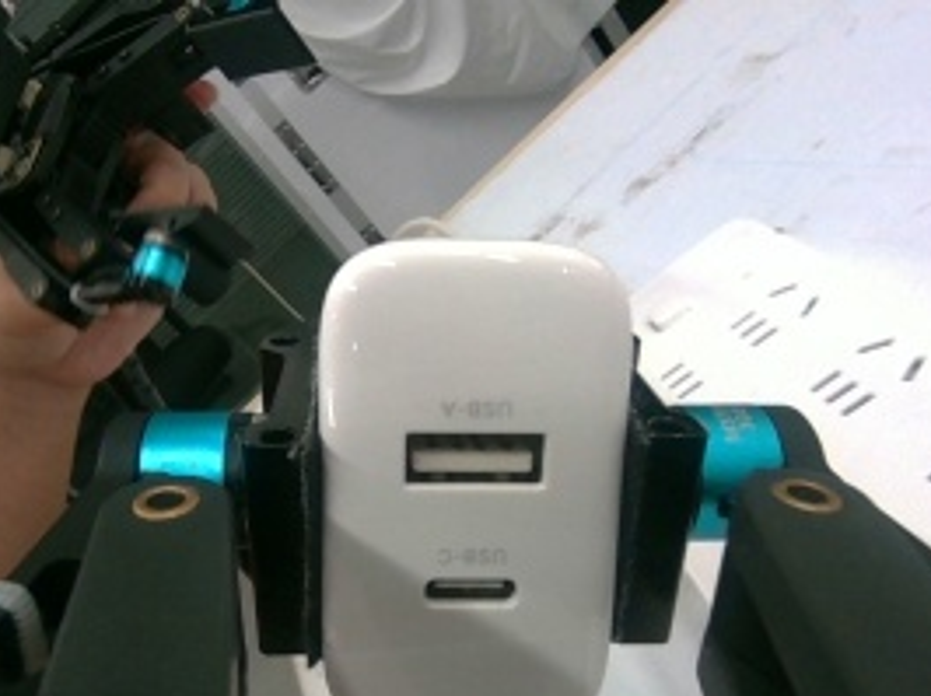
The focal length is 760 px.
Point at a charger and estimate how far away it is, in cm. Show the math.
Pixel: (477, 330)
Opposite edges: (323, 489), (617, 489)
Span in the image = 617 − 323 = 294 px
Physical span ≈ 3.3 cm
Distance from the camera = focal length × physical span / span in the image = 760 × 3.3 / 294 = 8.5 cm
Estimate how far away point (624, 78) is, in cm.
53.7
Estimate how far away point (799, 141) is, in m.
0.33
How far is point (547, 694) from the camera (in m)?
0.09
